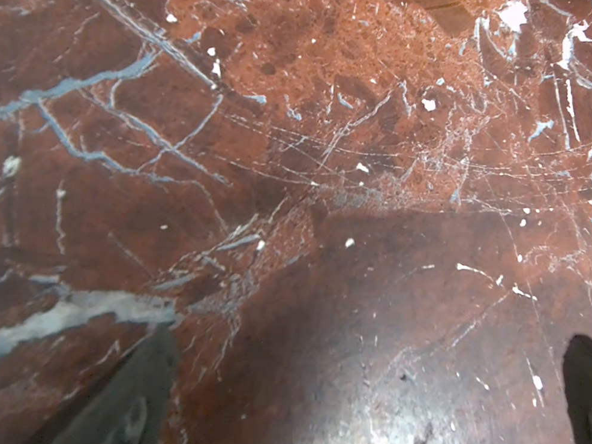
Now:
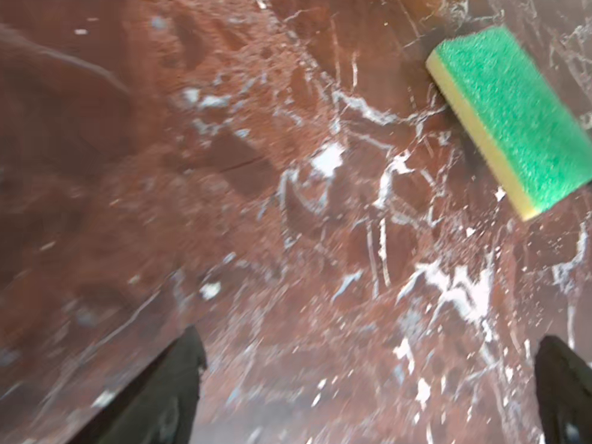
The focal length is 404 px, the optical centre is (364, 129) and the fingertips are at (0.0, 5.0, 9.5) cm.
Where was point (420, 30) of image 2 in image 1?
out of view
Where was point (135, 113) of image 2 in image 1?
out of view
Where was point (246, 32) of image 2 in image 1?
out of view
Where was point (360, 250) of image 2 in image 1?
[549, 102]
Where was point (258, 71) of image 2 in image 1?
out of view
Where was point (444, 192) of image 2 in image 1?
out of view
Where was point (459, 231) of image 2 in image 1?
out of view
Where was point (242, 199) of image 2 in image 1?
[445, 35]
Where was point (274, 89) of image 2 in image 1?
out of view
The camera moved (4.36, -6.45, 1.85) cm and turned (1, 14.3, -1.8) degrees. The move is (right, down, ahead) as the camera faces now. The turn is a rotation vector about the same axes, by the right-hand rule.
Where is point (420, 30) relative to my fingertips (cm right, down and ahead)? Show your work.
Match in image 1: out of view, so can't triangulate
Estimated depth ≈ 28.5 cm
Right of the camera ≈ 3.9 cm
Down from the camera ≈ -6.6 cm
From the fingertips = (right, down, depth) - fingertips = (3.9, -6.6, 28.5) - (0.0, 5.0, 9.5) = (3.9, -11.6, 19.0) cm
Would the fingertips close on that exact spot? no
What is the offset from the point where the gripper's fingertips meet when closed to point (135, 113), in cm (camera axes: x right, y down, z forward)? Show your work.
Match in image 1: out of view, so can't triangulate
Estimated depth ≈ 15.2 cm
Right of the camera = (x - centre x) × depth / focal length = (135 - 364) × 15.2 / 404 = -8.6 cm
Down from the camera = (y - centre y) × depth / focal length = (113 - 129) × 15.2 / 404 = -0.6 cm
From the fingertips = (right, down, depth) - fingertips = (-8.6, -0.6, 15.2) - (0.0, 5.0, 9.5) = (-8.6, -5.6, 5.7) cm
Would the fingertips close on that exact spot? no
